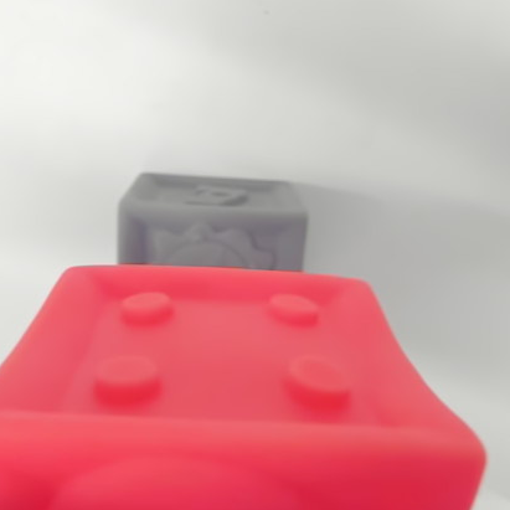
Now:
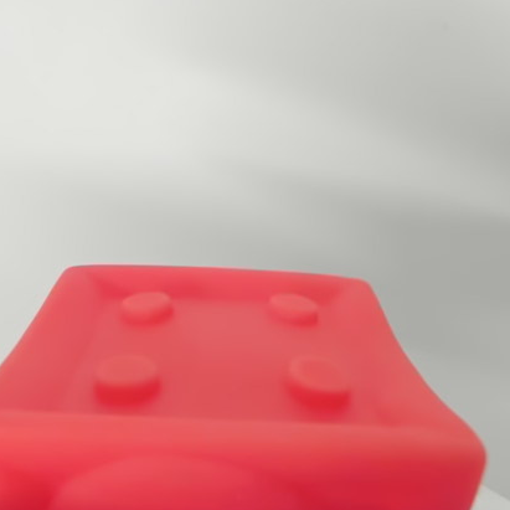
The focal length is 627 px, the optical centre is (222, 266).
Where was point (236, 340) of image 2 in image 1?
moved
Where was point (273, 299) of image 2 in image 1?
moved
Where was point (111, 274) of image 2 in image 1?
moved
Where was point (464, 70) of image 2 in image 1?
out of view
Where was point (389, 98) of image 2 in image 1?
out of view
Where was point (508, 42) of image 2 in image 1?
out of view
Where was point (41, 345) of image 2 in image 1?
on the gripper
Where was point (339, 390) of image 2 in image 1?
on the gripper
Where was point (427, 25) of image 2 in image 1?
out of view
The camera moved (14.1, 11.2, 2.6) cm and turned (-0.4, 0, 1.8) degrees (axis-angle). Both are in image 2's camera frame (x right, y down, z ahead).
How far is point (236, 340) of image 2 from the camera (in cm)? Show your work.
Match in image 1: it moved, so can't triangulate
Depth ≈ 7.4 cm
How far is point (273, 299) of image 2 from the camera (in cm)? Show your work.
Match in image 1: it moved, so can't triangulate
Depth ≈ 8.4 cm
